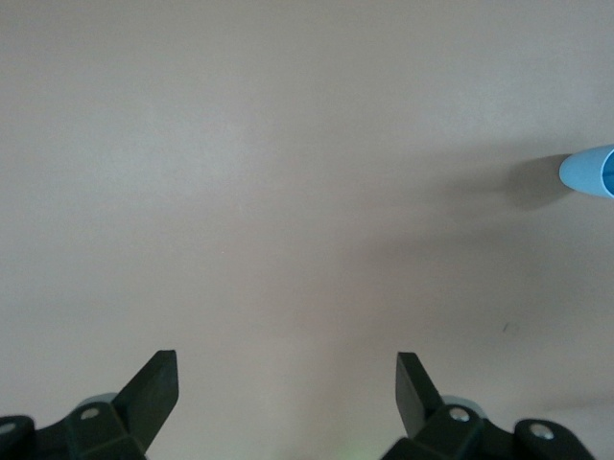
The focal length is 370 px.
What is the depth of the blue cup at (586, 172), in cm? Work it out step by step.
Physical size ~ 6.3 cm
Edge pixels: (586, 149), (586, 193)
Apparent size = 193 - 149 = 44 px
Distance from the camera = focal length * physical size / apparent size = 370 * 6.3 / 44 = 53.0 cm
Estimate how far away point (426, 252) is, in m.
0.610
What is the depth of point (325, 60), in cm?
56.1
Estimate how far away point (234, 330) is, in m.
0.633
